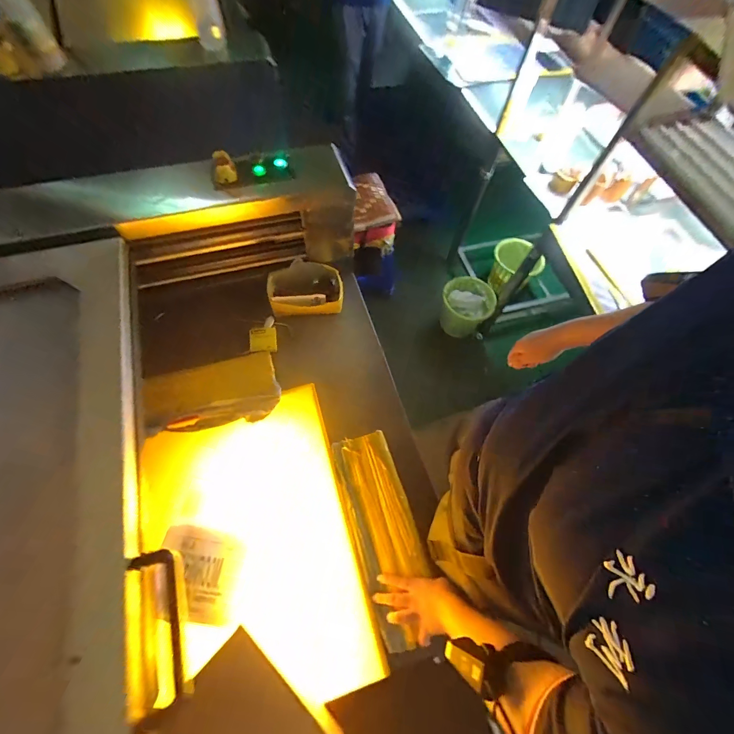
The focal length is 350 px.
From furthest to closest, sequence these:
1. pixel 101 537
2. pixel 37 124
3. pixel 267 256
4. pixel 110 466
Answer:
pixel 37 124, pixel 267 256, pixel 110 466, pixel 101 537

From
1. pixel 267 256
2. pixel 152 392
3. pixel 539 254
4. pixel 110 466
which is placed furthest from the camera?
pixel 539 254

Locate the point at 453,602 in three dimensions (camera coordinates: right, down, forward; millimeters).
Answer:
(140, 383, 567)

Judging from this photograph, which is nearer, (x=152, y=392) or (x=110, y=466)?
(x=110, y=466)

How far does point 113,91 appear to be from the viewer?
107.2 centimetres

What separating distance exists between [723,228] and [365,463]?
4.013 feet

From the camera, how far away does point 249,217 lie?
0.816 metres

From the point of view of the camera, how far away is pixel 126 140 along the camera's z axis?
119.9cm

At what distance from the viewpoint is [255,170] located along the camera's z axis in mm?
794

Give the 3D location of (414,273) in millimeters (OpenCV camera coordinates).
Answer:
(254, -507, 1886)

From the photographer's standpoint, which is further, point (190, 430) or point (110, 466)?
point (190, 430)

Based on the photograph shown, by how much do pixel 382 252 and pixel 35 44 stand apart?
1302 mm

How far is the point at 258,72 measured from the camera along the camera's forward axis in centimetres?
114.3

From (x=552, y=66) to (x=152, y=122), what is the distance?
150.4cm

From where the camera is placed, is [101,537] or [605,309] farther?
[605,309]

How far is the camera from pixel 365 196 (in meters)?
1.571

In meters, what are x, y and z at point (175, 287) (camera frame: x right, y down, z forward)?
(-0.508, -0.211, 0.925)

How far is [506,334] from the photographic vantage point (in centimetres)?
193.1

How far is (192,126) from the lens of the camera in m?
1.262

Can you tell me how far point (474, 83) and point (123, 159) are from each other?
156.4 cm

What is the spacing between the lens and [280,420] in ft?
2.847

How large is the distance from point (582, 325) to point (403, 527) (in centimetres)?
51.5

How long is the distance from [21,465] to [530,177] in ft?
5.513
